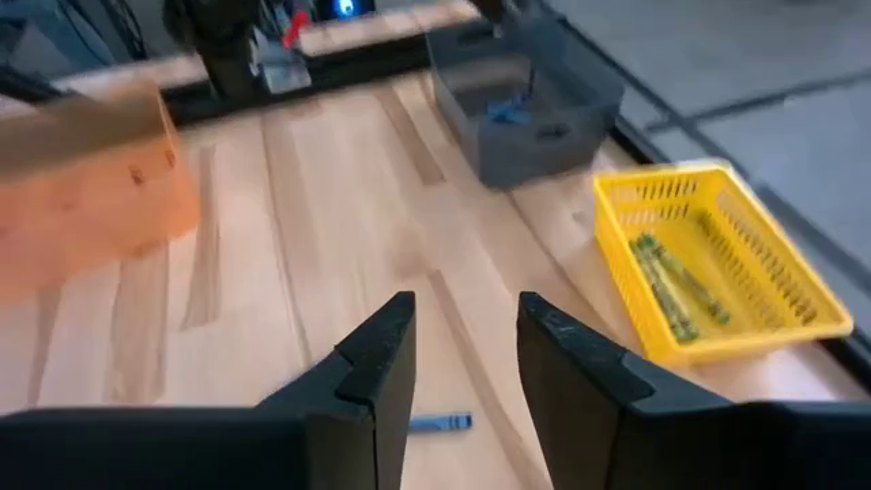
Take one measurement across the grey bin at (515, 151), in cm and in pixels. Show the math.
Physical size: about 16.9 cm
Edge pixels: (443, 116), (610, 70)
Size in the image = sqrt((610 - 443)^2 + (116 - 70)^2) = 173 px
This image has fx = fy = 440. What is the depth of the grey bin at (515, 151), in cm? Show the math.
Depth = focal length * physical size / size in the image = 440 * 16.9 / 173 = 43.0 cm
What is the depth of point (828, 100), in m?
1.880
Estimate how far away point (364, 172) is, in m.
0.453
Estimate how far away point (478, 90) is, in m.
0.537
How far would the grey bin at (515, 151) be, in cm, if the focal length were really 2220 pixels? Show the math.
Depth = focal length * physical size / size in the image = 2220 * 16.9 / 173 = 216.9 cm
